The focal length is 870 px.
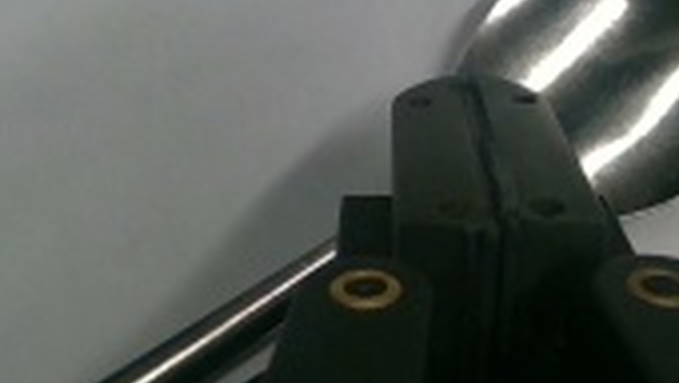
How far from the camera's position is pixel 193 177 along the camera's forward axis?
0.114 m

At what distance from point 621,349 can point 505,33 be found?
0.183 feet

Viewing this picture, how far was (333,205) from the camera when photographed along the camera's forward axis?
0.114 metres

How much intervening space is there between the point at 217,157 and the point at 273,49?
0.017 m

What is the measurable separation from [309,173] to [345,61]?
0.017 m

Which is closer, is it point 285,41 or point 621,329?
point 621,329

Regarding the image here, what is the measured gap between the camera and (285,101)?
0.118m

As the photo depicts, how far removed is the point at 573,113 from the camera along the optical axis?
0.336 feet

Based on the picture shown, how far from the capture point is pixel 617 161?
0.330 feet

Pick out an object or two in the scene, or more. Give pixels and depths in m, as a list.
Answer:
- spoon [653,41]: 0.108 m

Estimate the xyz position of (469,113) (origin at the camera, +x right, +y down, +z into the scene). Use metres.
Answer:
(0.014, -0.009, 0.094)

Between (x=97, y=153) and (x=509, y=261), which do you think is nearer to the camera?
(x=509, y=261)

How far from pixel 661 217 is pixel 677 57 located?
0.071 feet

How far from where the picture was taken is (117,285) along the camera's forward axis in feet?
0.359

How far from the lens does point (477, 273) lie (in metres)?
0.075

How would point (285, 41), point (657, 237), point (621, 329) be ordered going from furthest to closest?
1. point (285, 41)
2. point (657, 237)
3. point (621, 329)

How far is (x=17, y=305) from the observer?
0.108 m

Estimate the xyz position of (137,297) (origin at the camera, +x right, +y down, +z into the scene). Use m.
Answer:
(-0.024, 0.013, 0.109)
